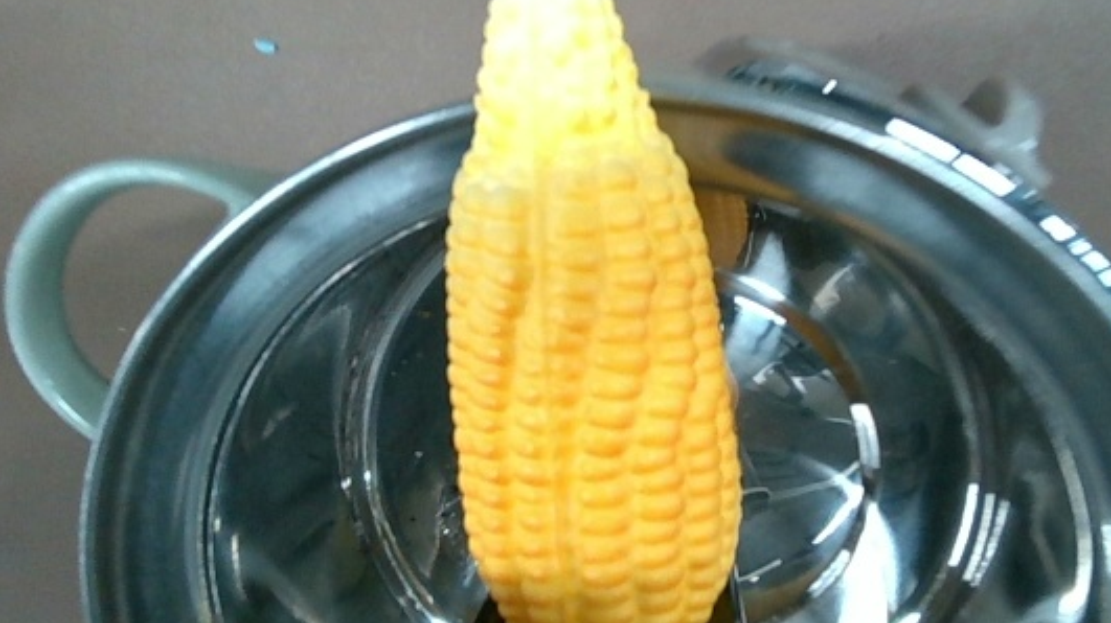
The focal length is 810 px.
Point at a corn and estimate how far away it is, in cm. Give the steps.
Location: (599, 479)
Edges: (451, 384), (723, 354)
Size in the image = √((723 − 451)² + (384 − 354)²) = 274 px
Actual size ≈ 4.5 cm
Depth = focal length × actual size / size in the image = 810 × 4.5 / 274 = 13.3 cm
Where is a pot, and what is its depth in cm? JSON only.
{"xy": [982, 509], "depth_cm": 19.8}
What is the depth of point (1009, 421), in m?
0.17
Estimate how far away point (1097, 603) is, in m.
0.17
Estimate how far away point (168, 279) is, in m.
0.30
